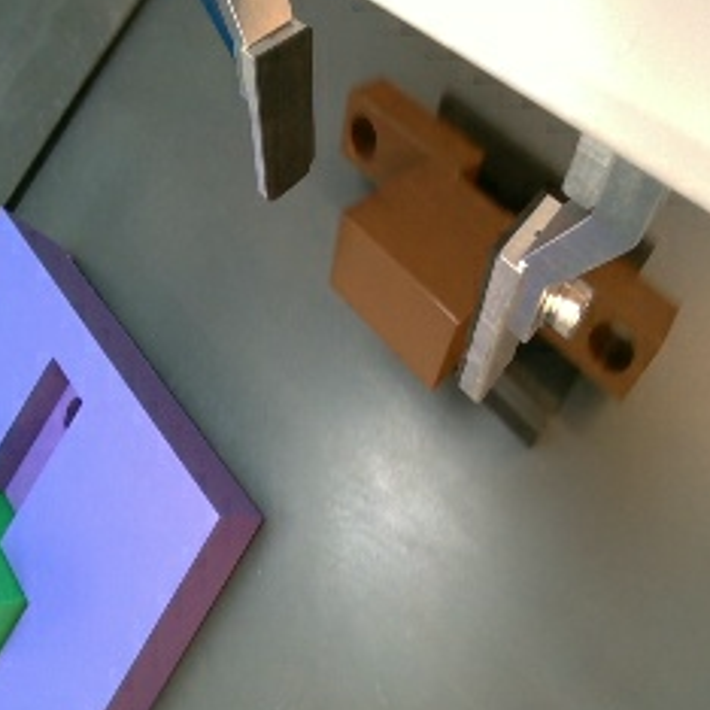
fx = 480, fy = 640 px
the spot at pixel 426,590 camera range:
0.247 meters
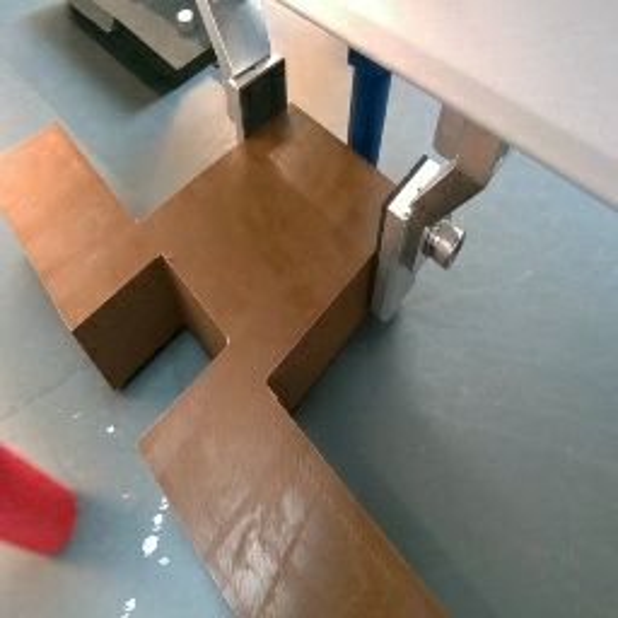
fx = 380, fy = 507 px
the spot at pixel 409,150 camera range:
0.187 meters
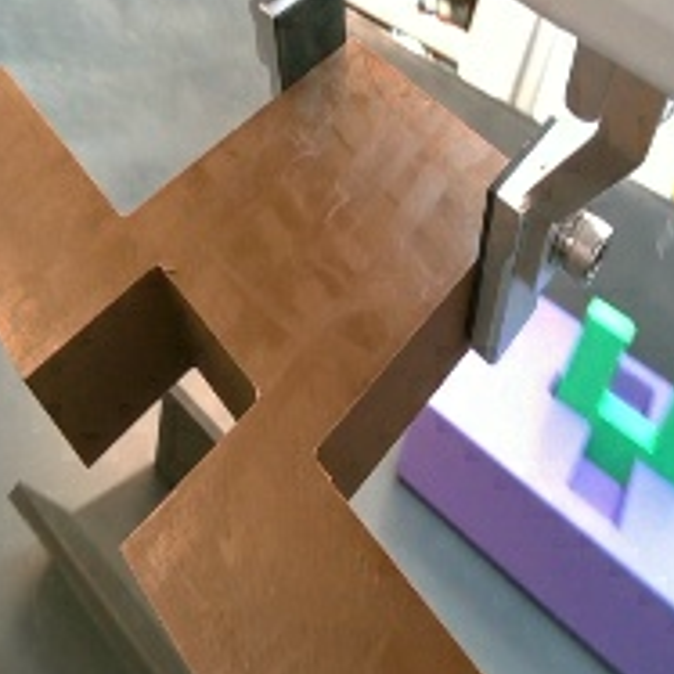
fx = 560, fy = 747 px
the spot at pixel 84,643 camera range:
0.254 meters
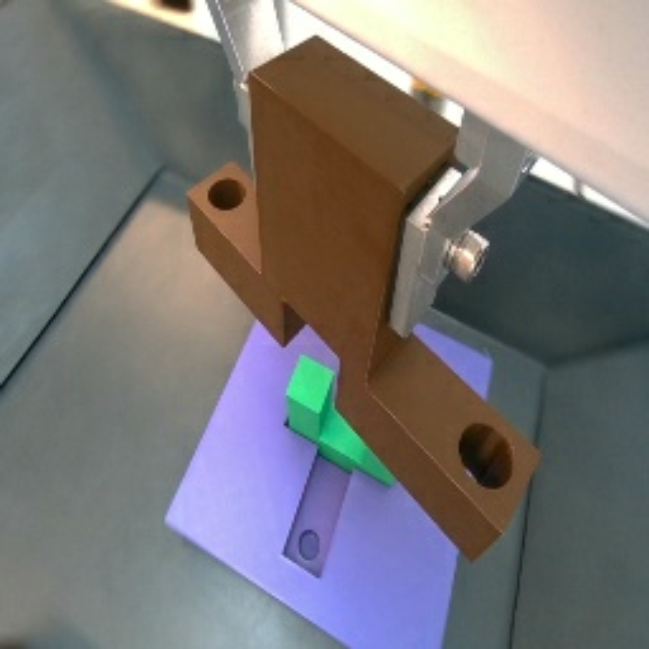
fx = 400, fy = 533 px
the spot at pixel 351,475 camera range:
0.346 meters
